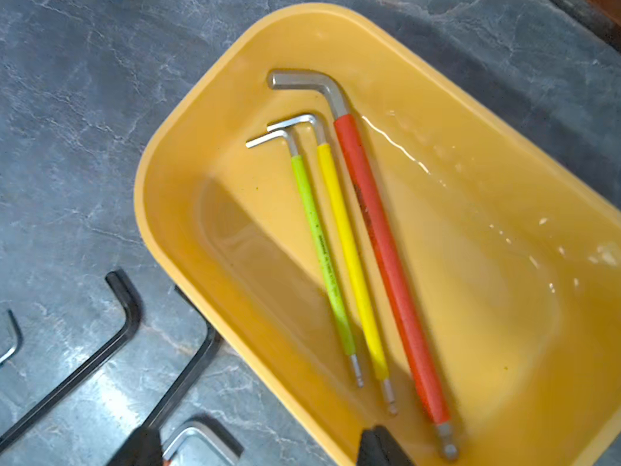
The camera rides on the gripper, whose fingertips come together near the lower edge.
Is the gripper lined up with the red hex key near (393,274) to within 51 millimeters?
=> nope
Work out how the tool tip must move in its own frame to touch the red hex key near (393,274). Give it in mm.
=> 81 right, 40 down and 137 forward
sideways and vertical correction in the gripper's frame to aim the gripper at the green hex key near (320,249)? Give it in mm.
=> 40 right and 35 down
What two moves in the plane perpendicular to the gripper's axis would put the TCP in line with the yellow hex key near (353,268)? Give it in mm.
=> 60 right and 41 down
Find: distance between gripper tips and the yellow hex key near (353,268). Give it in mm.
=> 163
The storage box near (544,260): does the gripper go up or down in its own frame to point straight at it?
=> down
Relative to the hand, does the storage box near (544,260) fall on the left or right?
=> right
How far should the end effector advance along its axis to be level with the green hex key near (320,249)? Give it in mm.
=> 157
